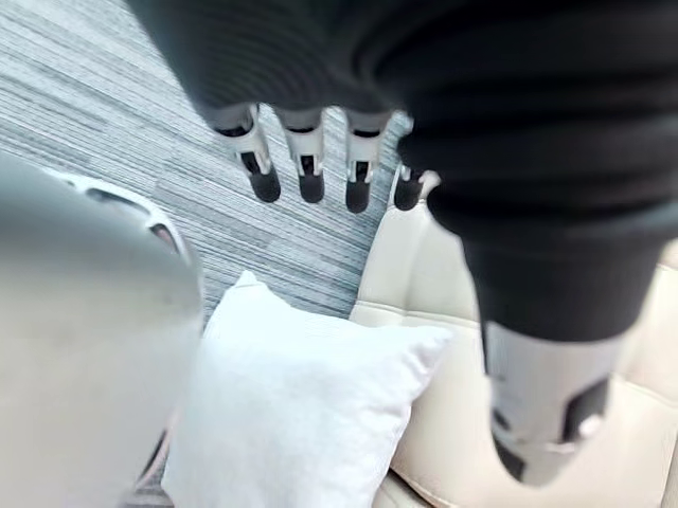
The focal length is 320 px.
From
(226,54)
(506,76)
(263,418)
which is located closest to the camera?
(506,76)

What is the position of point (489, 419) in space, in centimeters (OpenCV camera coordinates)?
(3.7, 4.1, 8.4)

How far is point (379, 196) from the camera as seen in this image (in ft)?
2.06

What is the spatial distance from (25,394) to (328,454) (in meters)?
0.24

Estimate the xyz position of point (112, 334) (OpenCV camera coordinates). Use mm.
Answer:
(-124, 37, 169)

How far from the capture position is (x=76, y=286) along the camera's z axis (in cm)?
14.9

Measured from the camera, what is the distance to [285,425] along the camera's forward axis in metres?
0.33

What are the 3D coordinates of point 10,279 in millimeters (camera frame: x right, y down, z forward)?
(-136, 6, 128)

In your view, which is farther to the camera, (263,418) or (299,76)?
(263,418)

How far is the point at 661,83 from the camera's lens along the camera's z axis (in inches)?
1.49

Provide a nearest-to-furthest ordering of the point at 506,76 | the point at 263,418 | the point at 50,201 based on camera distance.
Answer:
the point at 506,76
the point at 50,201
the point at 263,418

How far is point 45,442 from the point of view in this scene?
0.482 feet

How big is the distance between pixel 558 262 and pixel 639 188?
0.01m

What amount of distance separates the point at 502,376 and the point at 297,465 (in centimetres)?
30.6

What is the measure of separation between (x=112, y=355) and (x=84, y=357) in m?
0.01

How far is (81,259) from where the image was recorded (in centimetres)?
15.1

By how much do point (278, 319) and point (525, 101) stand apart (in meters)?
0.41

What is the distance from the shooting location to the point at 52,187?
157 millimetres

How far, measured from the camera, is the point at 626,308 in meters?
0.06

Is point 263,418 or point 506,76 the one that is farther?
point 263,418

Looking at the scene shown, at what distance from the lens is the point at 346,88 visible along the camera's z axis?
0.240 feet

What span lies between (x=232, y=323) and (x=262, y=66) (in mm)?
450

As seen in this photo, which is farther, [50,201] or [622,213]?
[50,201]
